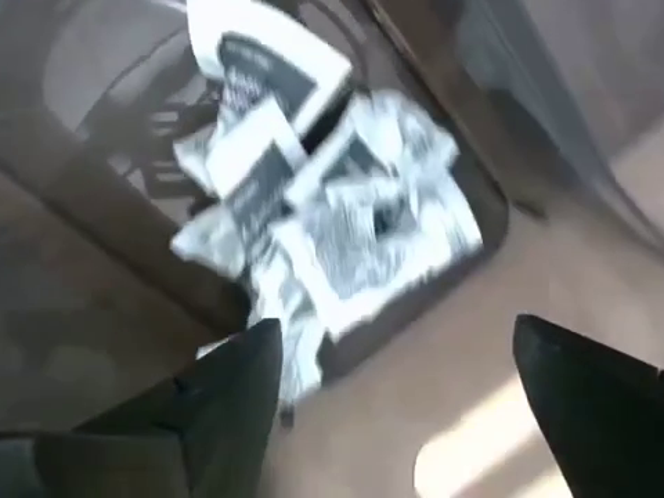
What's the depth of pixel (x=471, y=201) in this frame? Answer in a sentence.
Pixel (x=471, y=201) sits 16.7 centimeters from the camera.
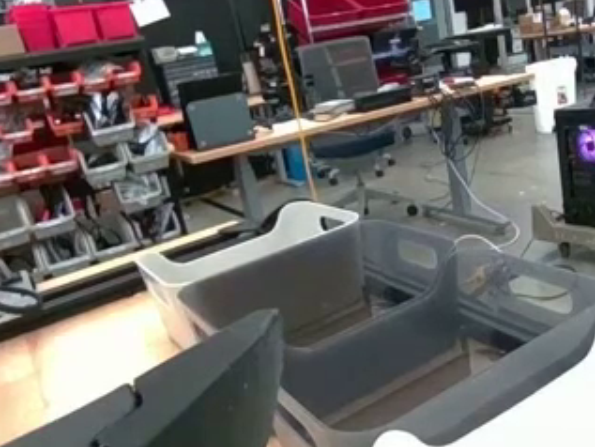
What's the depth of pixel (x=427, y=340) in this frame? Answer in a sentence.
Pixel (x=427, y=340) sits 46.6 centimeters from the camera.
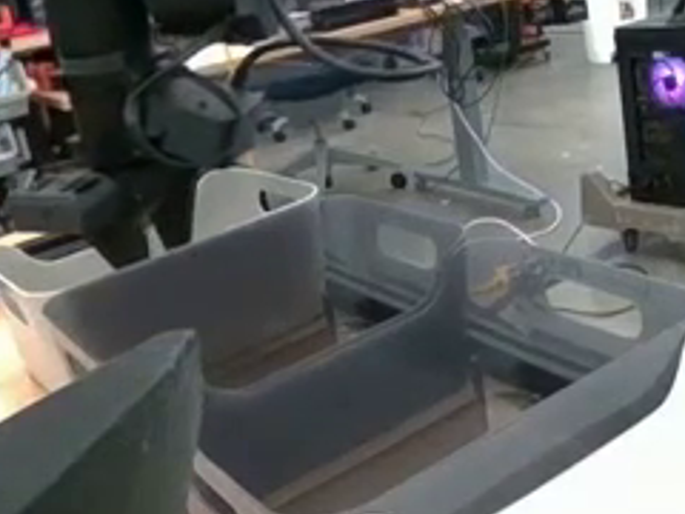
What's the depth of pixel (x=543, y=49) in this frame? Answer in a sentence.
Pixel (x=543, y=49) sits 438.9 centimeters from the camera.
